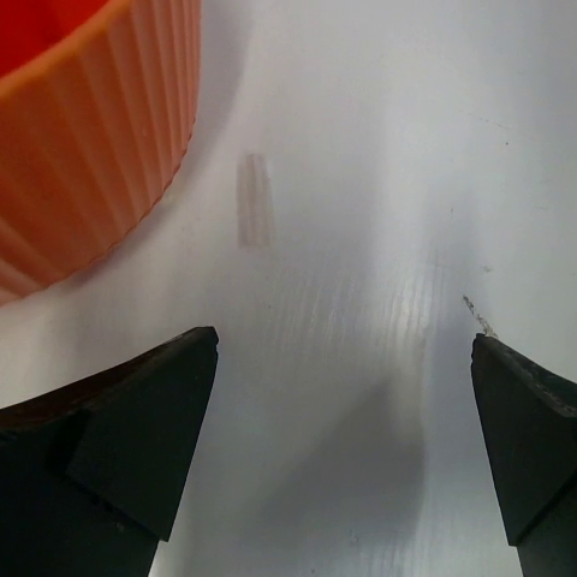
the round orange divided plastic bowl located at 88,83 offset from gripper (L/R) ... 4.4 cm to the left
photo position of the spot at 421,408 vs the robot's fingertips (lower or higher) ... lower
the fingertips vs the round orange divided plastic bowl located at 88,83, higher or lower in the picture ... lower
